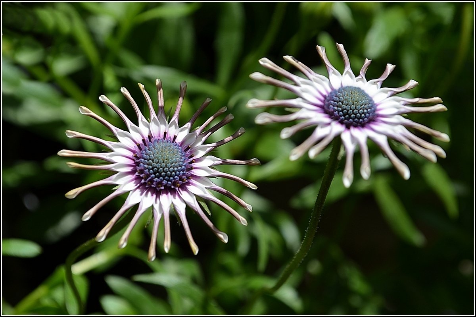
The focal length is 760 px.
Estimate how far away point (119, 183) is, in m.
0.20
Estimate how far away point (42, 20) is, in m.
0.30
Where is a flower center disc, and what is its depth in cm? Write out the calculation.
Position in the image: (162, 164)
Edge pixels: (137, 157), (190, 174)
Size in pixels = √((190 − 137)² + (174 − 157)²) = 56 px
Real size ≈ 1.5 cm
Distance from the camera = focal length × real size ÷ size in pixels = 760 × 1.5 ÷ 56 = 20.4 cm
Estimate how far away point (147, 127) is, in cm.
21.2
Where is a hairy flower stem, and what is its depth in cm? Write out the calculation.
Position in the image: (311, 226)
Edge pixels: (248, 313), (340, 141)
Size in pixels = √((340 − 248)² + (313 − 141)²) = 195 px
Real size ≈ 5.3 cm
Distance from the camera = focal length × real size ÷ size in pixels = 760 × 5.3 ÷ 195 = 20.7 cm
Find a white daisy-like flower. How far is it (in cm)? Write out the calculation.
Position in the image: (159, 167)
Edge pixels: (66, 135), (255, 188)
Size in pixels = √((255 − 66)² + (188 − 135)²) = 196 px
Real size ≈ 5.3 cm
Distance from the camera = focal length × real size ÷ size in pixels = 760 × 5.3 ÷ 196 = 20.6 cm
